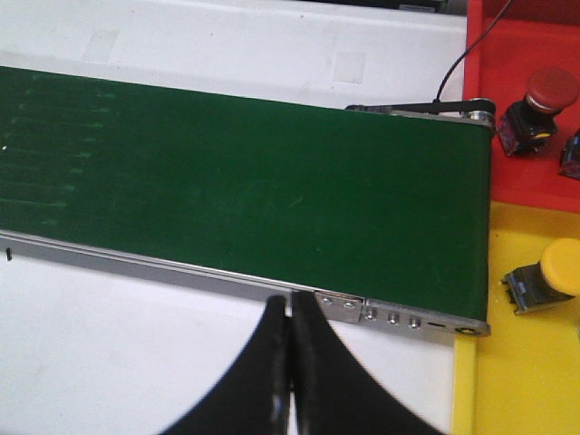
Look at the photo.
If this photo were printed on thin paper and viewed from the front, which side would the yellow tray @ column 517, row 375 be on, left or right?
Answer: Right
Suppose someone pokes the red button @ column 553, row 88 so it slides left in the picture; does it go away from the centre or toward the centre of the frame?
Answer: Toward the centre
